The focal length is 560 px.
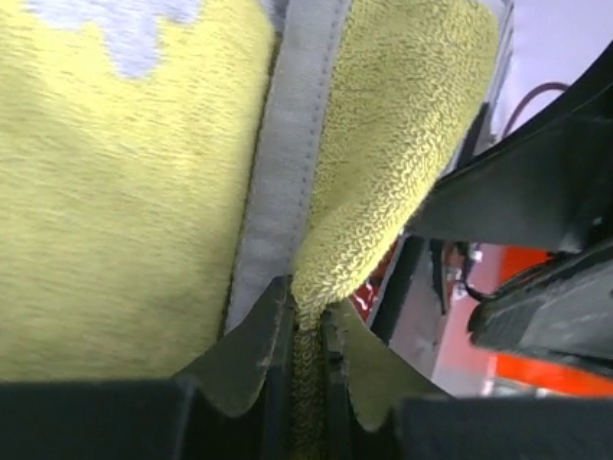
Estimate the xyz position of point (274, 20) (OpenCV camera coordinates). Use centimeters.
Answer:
(-0.9, -5.7, 15.2)

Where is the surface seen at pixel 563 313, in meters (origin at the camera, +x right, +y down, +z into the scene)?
(0.064, 0.021, 0.139)

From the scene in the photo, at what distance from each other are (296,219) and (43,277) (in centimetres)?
6.1

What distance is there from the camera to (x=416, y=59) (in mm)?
141

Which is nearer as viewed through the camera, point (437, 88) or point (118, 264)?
point (118, 264)

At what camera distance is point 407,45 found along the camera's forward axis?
14.2 cm

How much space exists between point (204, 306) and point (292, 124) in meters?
0.05

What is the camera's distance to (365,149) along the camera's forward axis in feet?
0.45

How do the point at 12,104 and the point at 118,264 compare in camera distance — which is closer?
the point at 12,104

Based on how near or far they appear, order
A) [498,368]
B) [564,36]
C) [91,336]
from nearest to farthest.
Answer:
[91,336], [564,36], [498,368]

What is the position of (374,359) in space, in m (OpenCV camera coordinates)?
(0.011, 0.021, 0.090)

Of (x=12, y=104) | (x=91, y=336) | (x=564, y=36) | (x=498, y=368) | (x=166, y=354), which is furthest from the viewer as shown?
(x=498, y=368)

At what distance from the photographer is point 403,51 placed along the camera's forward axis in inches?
5.61

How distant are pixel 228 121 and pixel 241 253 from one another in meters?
0.03

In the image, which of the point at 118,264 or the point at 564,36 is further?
the point at 564,36

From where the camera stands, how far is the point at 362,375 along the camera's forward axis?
3.31 inches

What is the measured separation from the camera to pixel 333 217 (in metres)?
0.13

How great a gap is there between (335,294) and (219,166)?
0.143 ft

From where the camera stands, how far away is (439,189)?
19.0cm

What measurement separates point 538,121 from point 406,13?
7.5cm

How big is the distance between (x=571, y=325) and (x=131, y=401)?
0.431ft

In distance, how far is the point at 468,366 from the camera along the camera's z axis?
631 mm

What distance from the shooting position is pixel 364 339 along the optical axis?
10.1 cm
